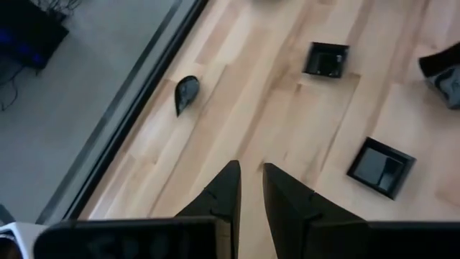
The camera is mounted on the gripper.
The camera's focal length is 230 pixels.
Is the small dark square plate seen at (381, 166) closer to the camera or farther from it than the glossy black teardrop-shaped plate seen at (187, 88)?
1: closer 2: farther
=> 1
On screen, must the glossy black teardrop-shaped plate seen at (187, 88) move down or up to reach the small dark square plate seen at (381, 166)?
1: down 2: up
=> 1
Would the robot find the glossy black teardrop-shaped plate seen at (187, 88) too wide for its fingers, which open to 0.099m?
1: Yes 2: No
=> 2
